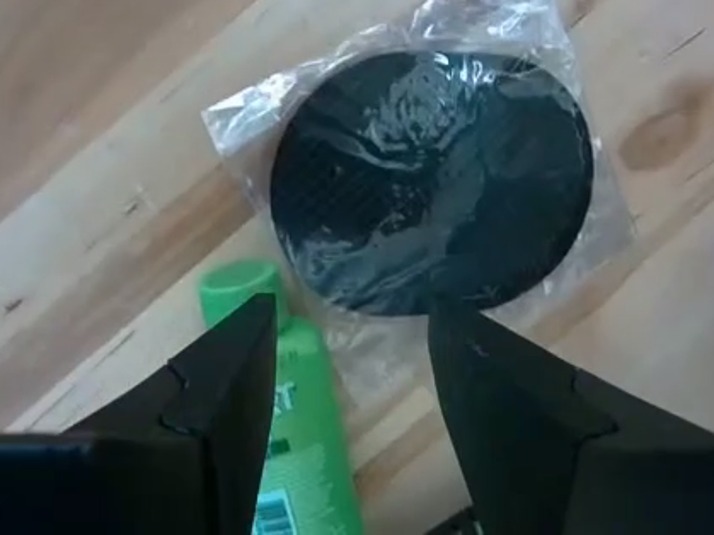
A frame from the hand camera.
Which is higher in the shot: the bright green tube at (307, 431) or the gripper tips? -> the gripper tips
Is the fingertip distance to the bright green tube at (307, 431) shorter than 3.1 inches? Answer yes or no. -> yes
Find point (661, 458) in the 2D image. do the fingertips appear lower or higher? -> higher
